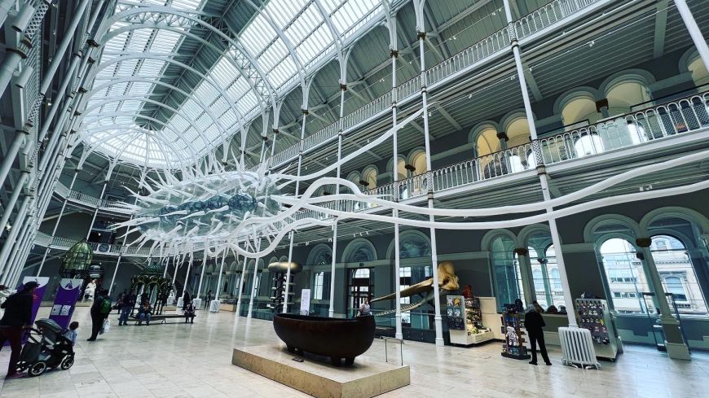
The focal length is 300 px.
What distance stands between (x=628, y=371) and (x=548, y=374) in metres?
1.72

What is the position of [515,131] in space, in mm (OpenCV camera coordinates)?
(6153, -2586, 11375)

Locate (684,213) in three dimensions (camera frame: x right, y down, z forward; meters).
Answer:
(8.66, 0.38, 7.80)

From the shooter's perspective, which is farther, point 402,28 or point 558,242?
point 402,28

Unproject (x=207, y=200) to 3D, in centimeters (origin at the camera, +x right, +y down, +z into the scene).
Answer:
(-158, 2, 319)

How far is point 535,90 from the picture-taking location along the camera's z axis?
1007 centimetres

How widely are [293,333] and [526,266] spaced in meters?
8.44

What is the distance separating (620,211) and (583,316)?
3.88m

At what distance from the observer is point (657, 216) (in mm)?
8133

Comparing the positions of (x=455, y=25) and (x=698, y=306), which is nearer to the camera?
(x=698, y=306)

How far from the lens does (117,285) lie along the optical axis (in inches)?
1016

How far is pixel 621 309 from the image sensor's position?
31.1 ft

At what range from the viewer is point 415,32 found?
1265 centimetres

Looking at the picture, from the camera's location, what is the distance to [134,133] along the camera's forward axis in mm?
25156

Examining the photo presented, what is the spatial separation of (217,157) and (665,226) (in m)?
24.8

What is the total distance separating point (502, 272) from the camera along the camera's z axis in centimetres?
1045

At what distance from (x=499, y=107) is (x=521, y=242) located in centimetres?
499

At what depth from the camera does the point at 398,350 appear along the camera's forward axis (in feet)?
24.6

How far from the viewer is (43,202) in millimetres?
12125

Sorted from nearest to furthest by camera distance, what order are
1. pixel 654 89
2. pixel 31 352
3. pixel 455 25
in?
pixel 31 352 < pixel 654 89 < pixel 455 25

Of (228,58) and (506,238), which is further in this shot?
(228,58)

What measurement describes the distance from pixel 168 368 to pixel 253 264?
16280mm

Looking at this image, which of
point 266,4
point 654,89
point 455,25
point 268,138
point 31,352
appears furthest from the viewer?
point 268,138
